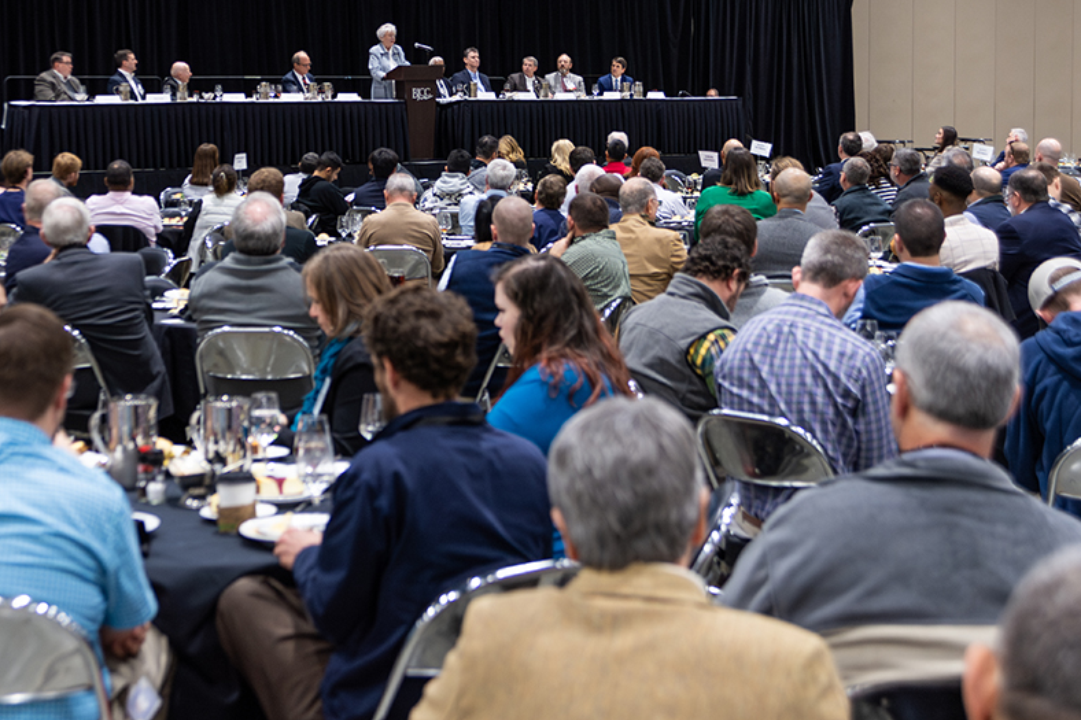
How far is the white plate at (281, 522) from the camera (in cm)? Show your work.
Opposite edges: (238, 531), (329, 518)
True size ≈ 21.7 cm
Size in the image = √((329 - 238)² + (531 - 518)²) = 92 px
Focal length ≈ 1320 px
Distance from the camera = focal length × true size / size in the image = 1320 × 21.7 / 92 = 311.3 cm
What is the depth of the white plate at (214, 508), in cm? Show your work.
Opposite edges: (198, 512), (278, 507)
True size ≈ 19.5 cm
Size in the image = √((278 - 198)² + (512 - 507)²) = 80 px
Distance from the camera = focal length × true size / size in the image = 1320 × 19.5 / 80 = 321.8 cm
